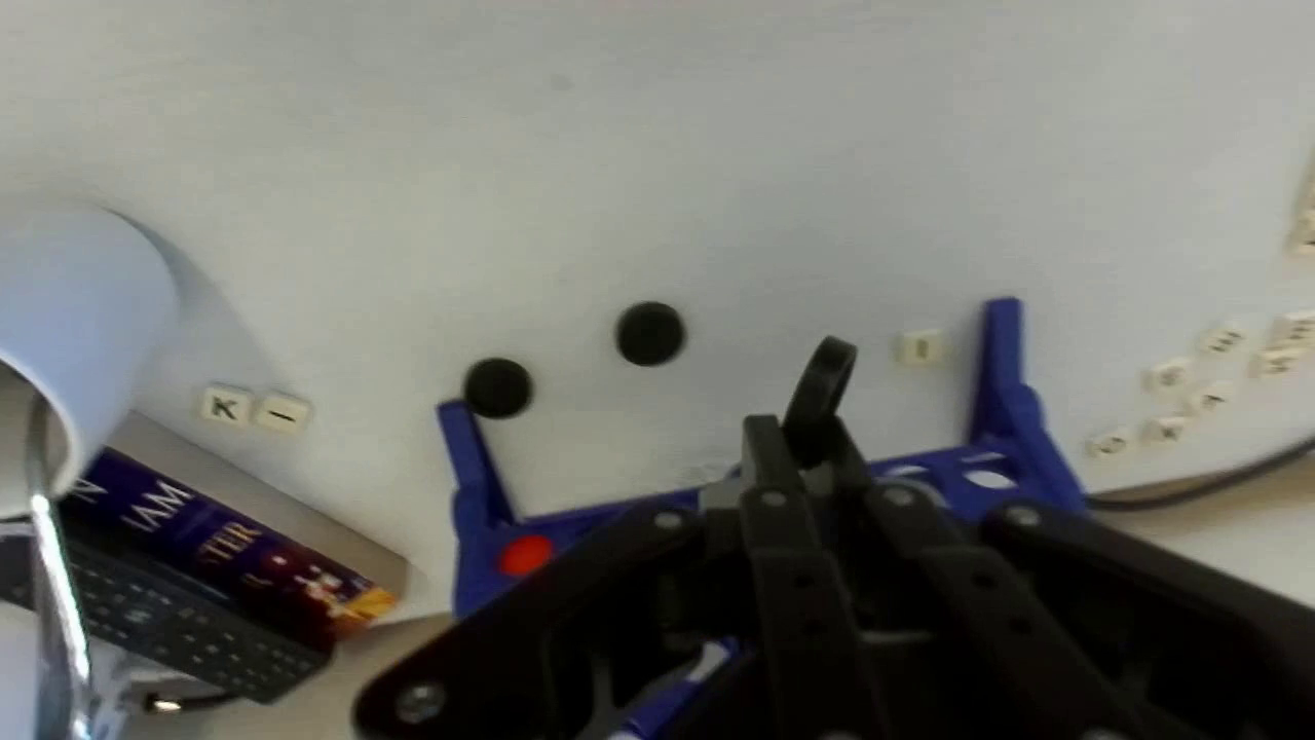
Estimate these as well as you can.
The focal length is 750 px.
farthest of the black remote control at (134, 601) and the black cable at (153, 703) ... The black cable.
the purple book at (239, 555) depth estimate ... 14 inches.
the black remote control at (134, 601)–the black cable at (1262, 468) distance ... 24 inches.
